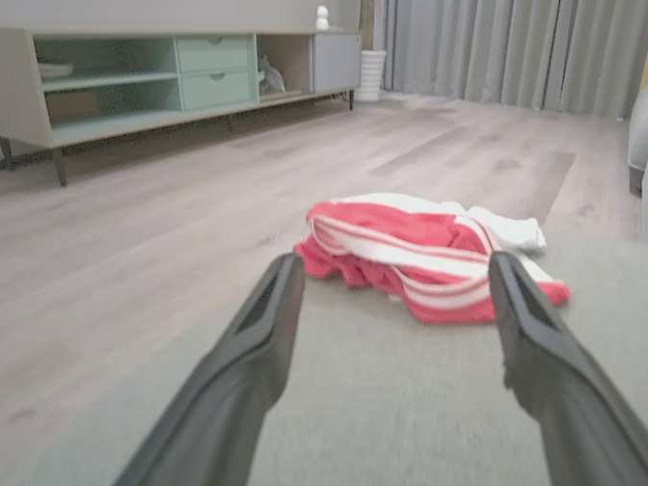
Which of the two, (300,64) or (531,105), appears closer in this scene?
(300,64)

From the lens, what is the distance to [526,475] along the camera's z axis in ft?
0.726

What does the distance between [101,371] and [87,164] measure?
1.324 metres

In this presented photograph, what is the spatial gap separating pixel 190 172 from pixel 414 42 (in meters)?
2.627

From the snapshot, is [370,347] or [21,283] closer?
[370,347]

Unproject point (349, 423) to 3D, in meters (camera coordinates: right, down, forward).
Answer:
(0.015, 0.100, 0.263)

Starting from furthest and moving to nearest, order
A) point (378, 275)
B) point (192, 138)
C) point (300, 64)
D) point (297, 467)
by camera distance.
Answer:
point (300, 64)
point (192, 138)
point (378, 275)
point (297, 467)

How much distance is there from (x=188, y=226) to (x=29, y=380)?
64.2cm

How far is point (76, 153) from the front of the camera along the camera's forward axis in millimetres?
2097

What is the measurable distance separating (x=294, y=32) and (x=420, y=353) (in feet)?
7.894

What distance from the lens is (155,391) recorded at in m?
0.307

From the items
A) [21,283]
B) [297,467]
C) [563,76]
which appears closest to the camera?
[297,467]

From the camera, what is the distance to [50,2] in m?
1.843

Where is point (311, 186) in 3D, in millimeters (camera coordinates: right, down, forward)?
(-39, -205, 1732)

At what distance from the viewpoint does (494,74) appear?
3.494 metres

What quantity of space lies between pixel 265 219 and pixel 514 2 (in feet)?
9.635

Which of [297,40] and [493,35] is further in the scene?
[493,35]

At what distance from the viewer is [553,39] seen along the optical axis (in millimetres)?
3189

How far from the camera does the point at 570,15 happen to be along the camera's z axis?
3.082 metres

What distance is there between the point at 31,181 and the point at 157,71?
0.631 meters

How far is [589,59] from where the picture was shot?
3.106 metres

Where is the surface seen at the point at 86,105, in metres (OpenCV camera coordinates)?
(-0.911, -0.534, 1.938)

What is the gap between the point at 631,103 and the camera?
10.011 ft
